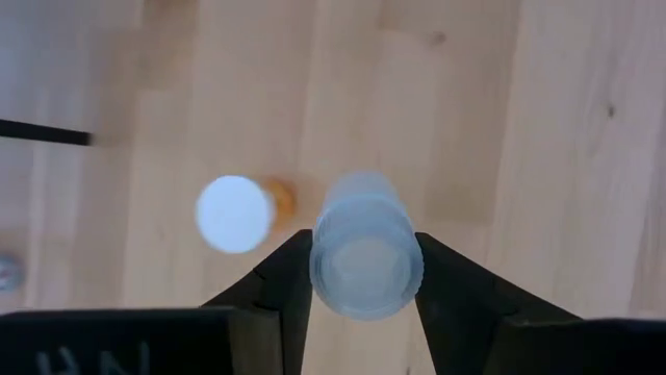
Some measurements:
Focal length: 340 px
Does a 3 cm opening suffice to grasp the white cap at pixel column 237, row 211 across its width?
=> no
